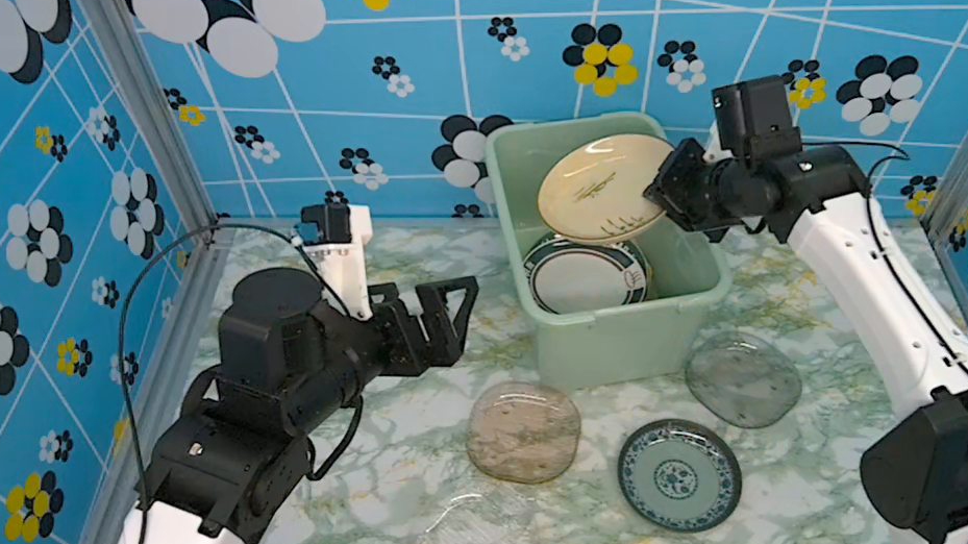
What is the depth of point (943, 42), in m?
1.02
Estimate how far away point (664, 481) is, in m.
0.94
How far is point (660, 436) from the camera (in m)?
0.98
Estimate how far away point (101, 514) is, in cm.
97.6
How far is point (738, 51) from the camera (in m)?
1.04
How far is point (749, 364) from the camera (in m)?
1.06
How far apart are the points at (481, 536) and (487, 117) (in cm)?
58.5
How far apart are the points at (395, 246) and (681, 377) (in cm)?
48.8
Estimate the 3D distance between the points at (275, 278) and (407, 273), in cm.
65.2
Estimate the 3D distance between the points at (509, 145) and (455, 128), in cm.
9.7
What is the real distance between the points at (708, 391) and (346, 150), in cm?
63.8
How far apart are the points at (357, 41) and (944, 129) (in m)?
0.85
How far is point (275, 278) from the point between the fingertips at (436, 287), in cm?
19.7
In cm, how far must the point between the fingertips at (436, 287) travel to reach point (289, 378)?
20.5
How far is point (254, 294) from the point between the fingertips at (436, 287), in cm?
21.4
